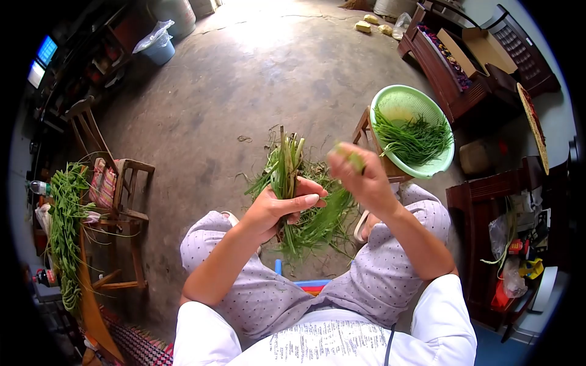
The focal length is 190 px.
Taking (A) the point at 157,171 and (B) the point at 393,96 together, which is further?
(A) the point at 157,171

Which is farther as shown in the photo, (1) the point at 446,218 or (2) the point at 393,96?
(2) the point at 393,96

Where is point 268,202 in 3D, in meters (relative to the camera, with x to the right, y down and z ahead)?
(-0.037, 0.026, 0.257)

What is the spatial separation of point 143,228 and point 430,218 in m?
1.320

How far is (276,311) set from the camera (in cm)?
38.3

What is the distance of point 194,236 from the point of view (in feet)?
1.187

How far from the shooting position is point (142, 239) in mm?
814

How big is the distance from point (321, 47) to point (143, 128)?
1335mm

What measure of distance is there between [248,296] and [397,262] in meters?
0.348

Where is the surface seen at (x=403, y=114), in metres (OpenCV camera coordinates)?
(0.417, -0.267, 0.607)

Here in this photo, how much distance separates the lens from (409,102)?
562mm

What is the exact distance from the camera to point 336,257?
2.602ft

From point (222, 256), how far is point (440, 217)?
424 mm

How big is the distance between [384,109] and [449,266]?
540 mm

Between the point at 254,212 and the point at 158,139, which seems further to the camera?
the point at 158,139

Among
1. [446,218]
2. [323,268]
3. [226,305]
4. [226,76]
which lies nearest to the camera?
[446,218]

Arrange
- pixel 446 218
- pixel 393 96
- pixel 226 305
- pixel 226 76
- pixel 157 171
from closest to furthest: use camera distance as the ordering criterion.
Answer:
pixel 446 218 → pixel 226 305 → pixel 393 96 → pixel 157 171 → pixel 226 76

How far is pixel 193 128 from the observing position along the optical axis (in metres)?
0.925

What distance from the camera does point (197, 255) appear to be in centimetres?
33.4

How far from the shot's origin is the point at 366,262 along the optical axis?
46.0 centimetres

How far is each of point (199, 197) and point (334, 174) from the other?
2.731ft

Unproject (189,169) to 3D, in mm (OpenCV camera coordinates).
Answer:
(-563, -73, 887)

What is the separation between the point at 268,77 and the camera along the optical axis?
980mm
